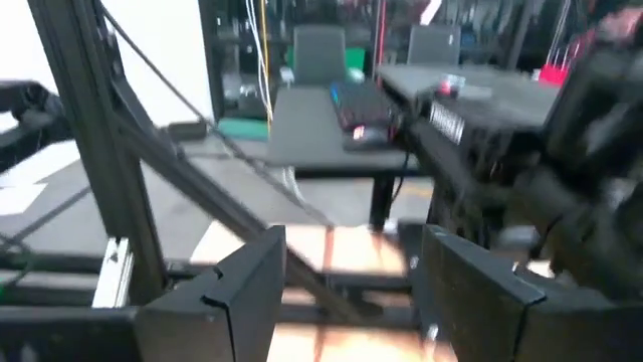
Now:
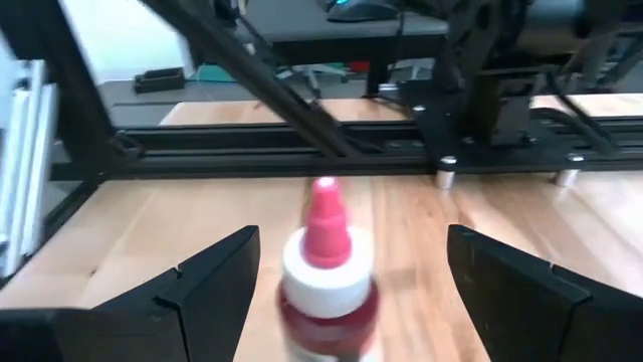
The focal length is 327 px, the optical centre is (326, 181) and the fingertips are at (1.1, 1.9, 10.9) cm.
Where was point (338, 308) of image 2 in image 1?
out of view
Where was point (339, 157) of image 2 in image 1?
[341, 318]
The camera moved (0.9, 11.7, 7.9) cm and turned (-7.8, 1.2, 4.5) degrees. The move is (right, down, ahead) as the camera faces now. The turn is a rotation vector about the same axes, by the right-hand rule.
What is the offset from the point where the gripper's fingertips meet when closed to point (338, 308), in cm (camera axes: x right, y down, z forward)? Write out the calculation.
Match in image 1: out of view, so can't triangulate
Estimated depth ≈ 9.2 cm
Right of the camera = (x - centre x) * depth / focal length = (338 - 326) * 9.2 / 327 = 0.3 cm
Down from the camera = (y - centre y) * depth / focal length = (308 - 181) * 9.2 / 327 = 3.6 cm
From the fingertips = (right, down, depth) - fingertips = (0.3, 3.6, 9.2) - (1.1, 1.9, 10.9) = (-0.8, 1.7, -1.7) cm
Between the fingers? maybe
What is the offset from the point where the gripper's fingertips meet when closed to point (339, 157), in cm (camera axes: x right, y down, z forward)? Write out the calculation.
Match in image 1: (341, 318)
Lens distortion: small
Corrected for the turn = (341, 318) rotated by (7.8, -1.2, -4.5) degrees = (342, 267)
Parallax in y = 267 - 157 = 110 px
Pixels from centre = 267 - 181 = 86 px
Depth = (focal length * move down - pixels from centre * move ahead) / parallax = (327 * 11.7 - 86 * 7.9) / 110 = (3825.9 - 679.4) / 110 = 3146.5 / 110 = 28.6 cm
Right of the camera = (x - centre x) * depth / focal length = (339 - 326) * 28.6 / 327 = 1.1 cm
Down from the camera = (y - centre y) * depth / focal length = (157 - 181) * 28.6 / 327 = -2.1 cm
From the fingertips = (right, down, depth) - fingertips = (1.1, -2.1, 28.6) - (1.1, 1.9, 10.9) = (0.0, -4.0, 17.7) cm
Between the fingers? no
